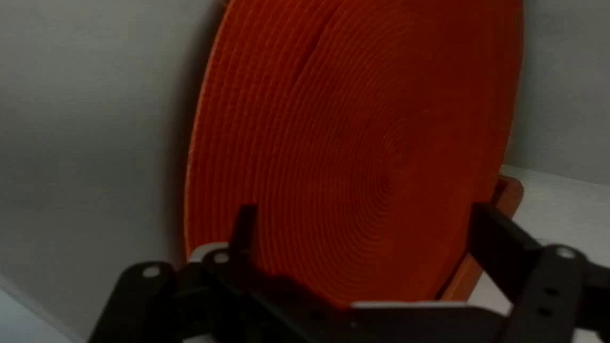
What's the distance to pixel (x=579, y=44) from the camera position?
around 50.6 cm
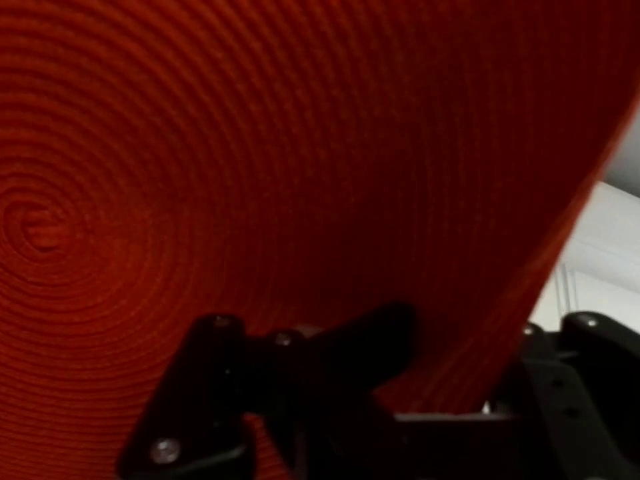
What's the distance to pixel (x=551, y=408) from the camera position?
around 8.8 cm
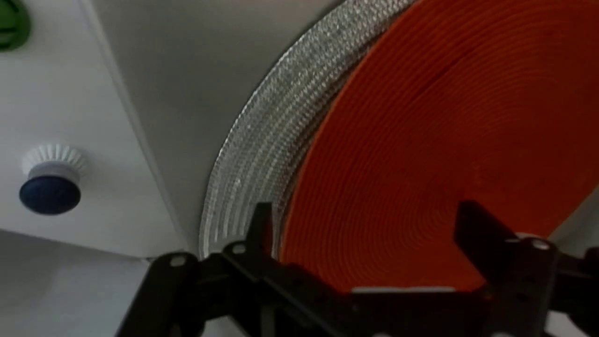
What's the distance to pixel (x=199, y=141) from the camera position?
around 18.8 cm
